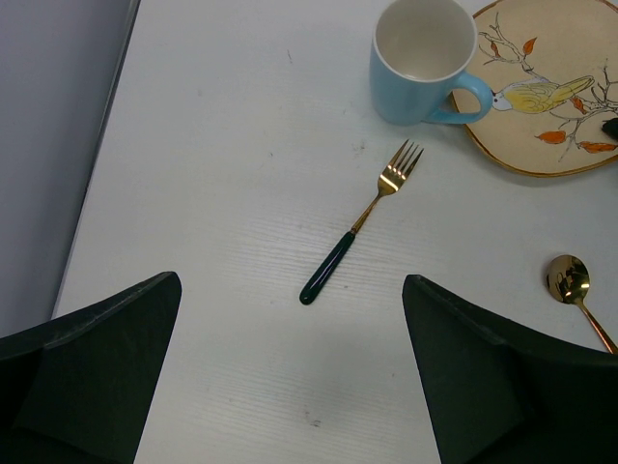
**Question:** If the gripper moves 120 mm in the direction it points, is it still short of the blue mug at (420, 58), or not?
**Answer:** yes

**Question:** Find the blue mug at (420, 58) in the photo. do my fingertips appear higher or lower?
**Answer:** lower

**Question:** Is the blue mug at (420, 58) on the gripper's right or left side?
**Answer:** right

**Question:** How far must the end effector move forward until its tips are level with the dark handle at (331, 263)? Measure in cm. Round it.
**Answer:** 13 cm

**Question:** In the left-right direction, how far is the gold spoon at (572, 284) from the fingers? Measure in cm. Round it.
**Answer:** right: 25 cm

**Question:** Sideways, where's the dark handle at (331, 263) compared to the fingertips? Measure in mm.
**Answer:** right: 30 mm

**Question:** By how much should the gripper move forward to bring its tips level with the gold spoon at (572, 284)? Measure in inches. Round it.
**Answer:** 4 in

